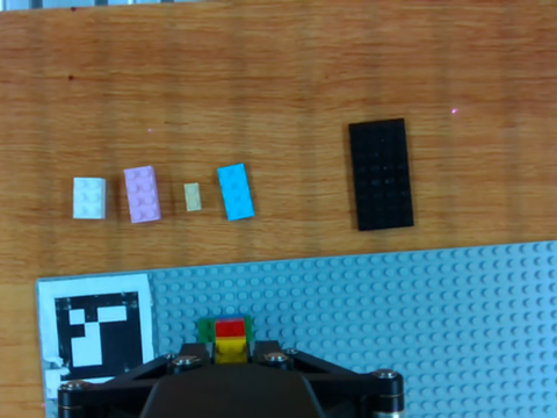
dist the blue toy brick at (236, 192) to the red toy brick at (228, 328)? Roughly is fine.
8 centimetres
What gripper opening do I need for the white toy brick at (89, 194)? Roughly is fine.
2 centimetres
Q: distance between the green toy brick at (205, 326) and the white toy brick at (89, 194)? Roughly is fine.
10 centimetres
